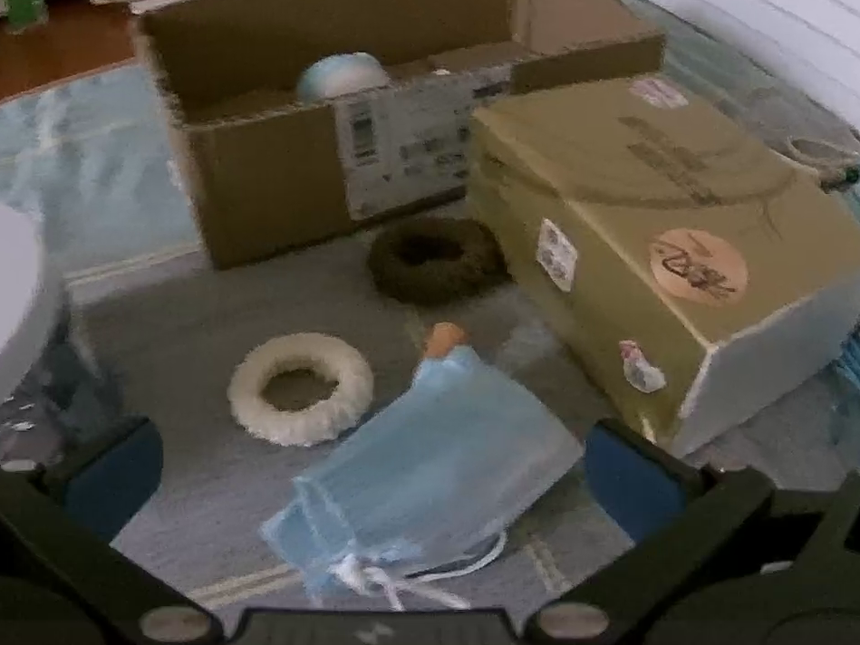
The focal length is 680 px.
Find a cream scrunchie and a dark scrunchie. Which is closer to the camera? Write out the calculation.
Cream scrunchie: pixel (303, 387), depth ≈ 22.3 cm
Dark scrunchie: pixel (437, 260), depth ≈ 26.1 cm
Compare the depths: 22.3 < 26.1
Closer: cream scrunchie
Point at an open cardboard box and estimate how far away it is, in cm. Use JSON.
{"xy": [292, 147], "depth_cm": 23.8}
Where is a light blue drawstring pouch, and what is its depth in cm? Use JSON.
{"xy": [437, 473], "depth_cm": 16.6}
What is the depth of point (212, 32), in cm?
32.5
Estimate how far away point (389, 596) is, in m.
0.155
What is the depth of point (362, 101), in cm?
23.7
